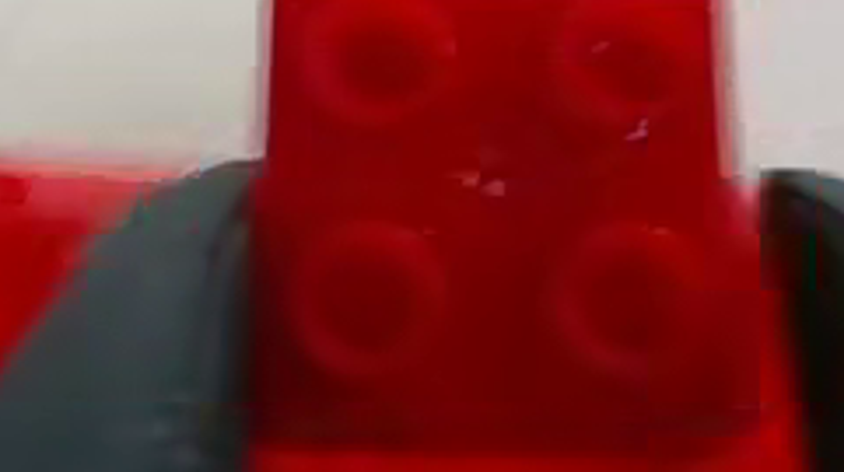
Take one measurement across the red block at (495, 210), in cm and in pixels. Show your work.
Actual span ≈ 3.3 cm
Endpoints: (257, 208), (740, 214)
Apparent span = √((740 − 257)² + (214 − 208)²) = 483 px
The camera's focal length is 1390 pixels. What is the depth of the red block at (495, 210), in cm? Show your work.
Distance from the camera = focal length × actual span / apparent span = 1390 × 3.3 / 483 = 9.5 cm
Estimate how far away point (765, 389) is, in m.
0.095
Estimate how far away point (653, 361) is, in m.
0.090
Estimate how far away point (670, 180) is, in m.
0.094
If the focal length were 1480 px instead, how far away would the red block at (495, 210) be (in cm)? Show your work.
Distance from the camera = focal length × actual span / apparent span = 1480 × 3.3 / 483 = 10.1 cm
